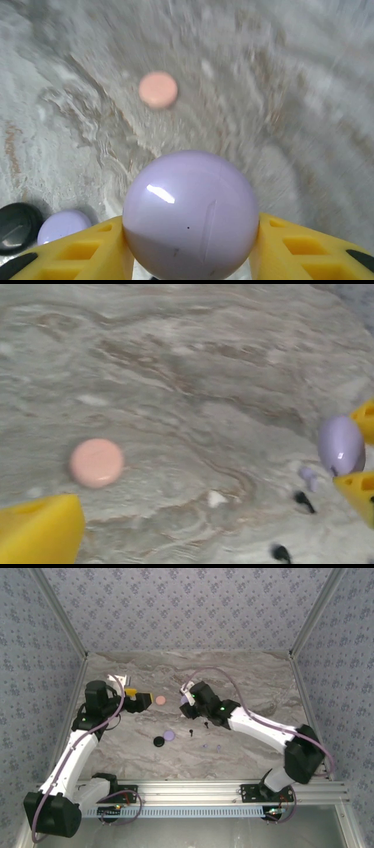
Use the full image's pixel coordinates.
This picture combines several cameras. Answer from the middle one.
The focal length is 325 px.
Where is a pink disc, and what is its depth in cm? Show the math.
Position in the image: (97, 462)
Opposite edges: (96, 438), (96, 487)
Apparent size = 487 - 438 = 49 px
True size ≈ 4.8 cm
Distance from the camera = focal length · true size / apparent size = 325 · 4.8 / 49 = 31.8 cm
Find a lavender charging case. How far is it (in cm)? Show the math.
Position in the image: (341, 444)
Opposite edges: (335, 416), (346, 474)
Apparent size = √((346 - 335)² + (474 - 416)²) = 59 px
True size ≈ 4.4 cm
Distance from the camera = focal length · true size / apparent size = 325 · 4.4 / 59 = 24.2 cm
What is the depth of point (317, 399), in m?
0.548
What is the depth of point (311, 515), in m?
0.407
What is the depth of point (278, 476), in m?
0.420
